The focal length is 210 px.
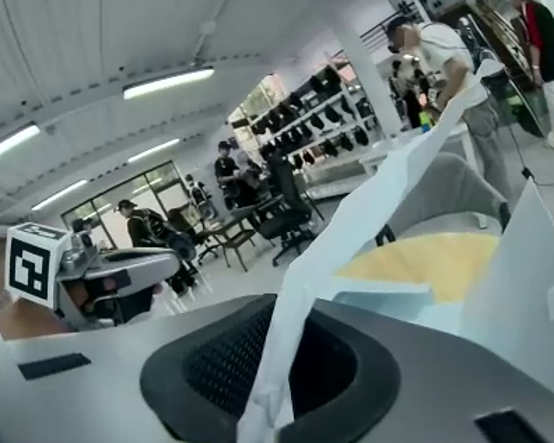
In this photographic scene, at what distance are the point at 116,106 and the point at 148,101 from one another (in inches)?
20.60

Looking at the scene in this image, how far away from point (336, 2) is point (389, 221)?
297.1 centimetres

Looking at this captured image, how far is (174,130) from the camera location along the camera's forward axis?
3844mm

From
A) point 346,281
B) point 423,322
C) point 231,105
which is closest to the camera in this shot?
point 423,322

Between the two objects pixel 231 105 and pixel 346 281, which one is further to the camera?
pixel 231 105

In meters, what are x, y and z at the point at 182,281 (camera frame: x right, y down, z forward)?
(-1.373, 0.901, 2.980)

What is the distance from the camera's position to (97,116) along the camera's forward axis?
7.347 feet

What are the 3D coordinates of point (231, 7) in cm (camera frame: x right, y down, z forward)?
(-52.9, -230.8, 160.9)

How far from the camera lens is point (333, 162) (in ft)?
9.28

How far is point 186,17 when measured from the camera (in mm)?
1481

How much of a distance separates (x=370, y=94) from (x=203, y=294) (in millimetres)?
3422

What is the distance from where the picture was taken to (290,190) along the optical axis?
7.076 feet

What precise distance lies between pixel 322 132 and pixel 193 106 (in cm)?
276.3

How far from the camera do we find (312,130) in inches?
110.12

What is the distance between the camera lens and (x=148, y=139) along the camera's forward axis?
3.58m

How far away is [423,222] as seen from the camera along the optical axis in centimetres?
85.9

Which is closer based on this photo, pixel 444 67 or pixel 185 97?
pixel 444 67

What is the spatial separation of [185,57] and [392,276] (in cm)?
317.2

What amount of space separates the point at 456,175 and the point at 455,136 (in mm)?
537

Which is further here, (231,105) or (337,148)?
(231,105)

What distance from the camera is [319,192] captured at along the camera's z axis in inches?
141.37

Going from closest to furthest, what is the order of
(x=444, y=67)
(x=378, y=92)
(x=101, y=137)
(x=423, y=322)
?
(x=423, y=322)
(x=444, y=67)
(x=378, y=92)
(x=101, y=137)

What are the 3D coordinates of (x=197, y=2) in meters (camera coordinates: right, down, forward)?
(-0.799, -2.075, 1.339)
